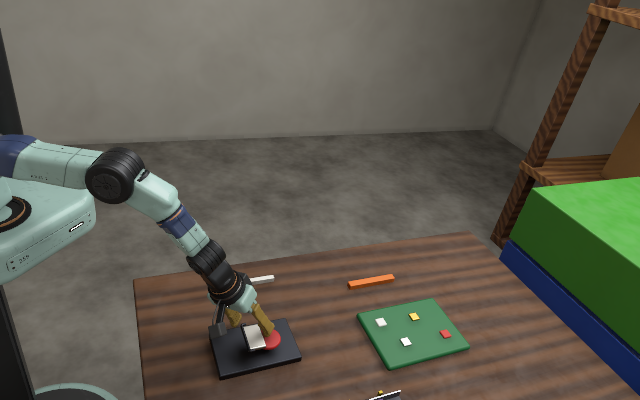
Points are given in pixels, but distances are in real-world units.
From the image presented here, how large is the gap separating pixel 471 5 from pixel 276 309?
3.20m

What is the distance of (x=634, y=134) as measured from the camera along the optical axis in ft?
7.47

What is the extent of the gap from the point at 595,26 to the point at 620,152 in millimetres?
686

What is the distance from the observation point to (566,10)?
137.06 inches

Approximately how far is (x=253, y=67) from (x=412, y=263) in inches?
87.32

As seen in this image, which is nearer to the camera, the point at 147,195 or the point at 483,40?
the point at 147,195

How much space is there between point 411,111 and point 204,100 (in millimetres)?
1697

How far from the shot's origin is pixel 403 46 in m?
3.44

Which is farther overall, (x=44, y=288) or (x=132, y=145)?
(x=132, y=145)

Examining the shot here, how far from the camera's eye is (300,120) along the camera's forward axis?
3.46 metres

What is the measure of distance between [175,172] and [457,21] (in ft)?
7.76

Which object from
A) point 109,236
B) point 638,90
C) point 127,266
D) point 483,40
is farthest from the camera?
point 483,40

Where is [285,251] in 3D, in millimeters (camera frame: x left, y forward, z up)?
(177, 2361, -265)

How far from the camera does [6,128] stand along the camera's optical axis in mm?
860

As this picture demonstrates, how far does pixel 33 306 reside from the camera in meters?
1.84

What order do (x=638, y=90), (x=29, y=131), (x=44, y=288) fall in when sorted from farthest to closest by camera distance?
(x=638, y=90) → (x=29, y=131) → (x=44, y=288)

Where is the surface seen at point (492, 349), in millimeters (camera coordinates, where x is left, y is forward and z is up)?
(-397, 1057, -344)

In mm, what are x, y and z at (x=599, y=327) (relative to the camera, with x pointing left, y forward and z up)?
(-723, 1188, -330)

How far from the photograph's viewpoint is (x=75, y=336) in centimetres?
175.3

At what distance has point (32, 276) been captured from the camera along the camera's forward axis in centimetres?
196.8

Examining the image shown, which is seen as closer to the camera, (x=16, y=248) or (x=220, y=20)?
(x=16, y=248)

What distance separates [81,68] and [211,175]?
0.97 metres

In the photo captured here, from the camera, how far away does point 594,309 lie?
1.20 metres
